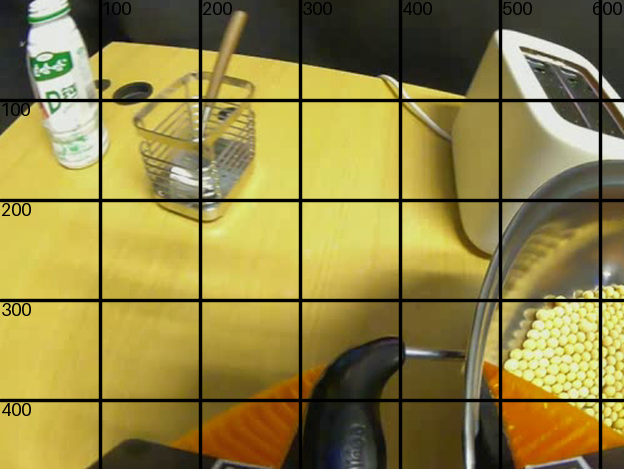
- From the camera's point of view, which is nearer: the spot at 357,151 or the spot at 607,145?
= spot at 607,145
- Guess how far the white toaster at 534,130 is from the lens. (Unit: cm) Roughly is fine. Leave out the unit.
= 25
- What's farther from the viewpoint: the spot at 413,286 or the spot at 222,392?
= spot at 413,286
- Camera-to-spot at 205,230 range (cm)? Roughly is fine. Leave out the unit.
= 36
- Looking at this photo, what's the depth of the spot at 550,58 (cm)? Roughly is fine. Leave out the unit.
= 33
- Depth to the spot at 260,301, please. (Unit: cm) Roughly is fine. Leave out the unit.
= 32
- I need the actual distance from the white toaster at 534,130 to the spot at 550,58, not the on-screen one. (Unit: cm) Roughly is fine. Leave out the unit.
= 17
